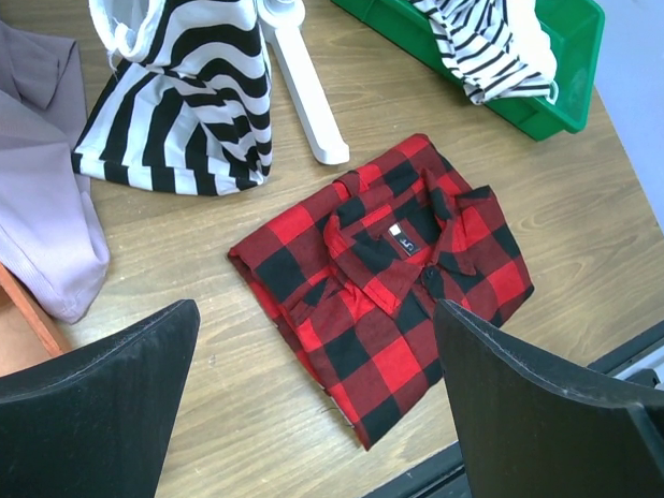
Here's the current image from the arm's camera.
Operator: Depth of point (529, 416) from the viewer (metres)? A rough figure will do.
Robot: About 0.08 metres
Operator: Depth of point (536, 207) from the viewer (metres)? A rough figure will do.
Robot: About 0.55 metres
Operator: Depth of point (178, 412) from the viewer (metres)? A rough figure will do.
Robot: About 0.34 metres
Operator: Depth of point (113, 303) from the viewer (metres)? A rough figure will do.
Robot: About 0.35 metres
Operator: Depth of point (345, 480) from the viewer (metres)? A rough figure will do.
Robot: About 0.38 metres
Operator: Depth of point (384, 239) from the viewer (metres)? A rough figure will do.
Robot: About 0.43 metres
